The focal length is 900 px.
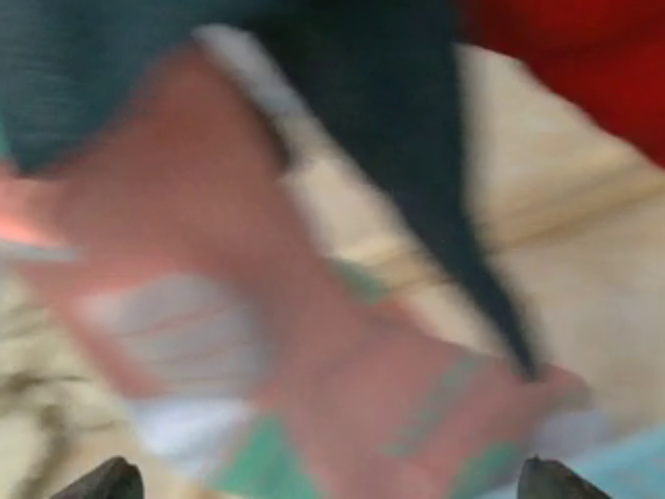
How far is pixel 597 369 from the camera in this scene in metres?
0.43

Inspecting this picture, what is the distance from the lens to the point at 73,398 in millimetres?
747

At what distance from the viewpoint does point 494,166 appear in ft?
1.90

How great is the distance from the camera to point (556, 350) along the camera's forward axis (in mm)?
458

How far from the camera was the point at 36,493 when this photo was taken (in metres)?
0.73

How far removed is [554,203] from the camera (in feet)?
1.66

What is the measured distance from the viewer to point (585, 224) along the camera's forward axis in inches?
19.43

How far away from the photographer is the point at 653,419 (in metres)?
0.40

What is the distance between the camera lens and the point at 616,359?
43.1 centimetres
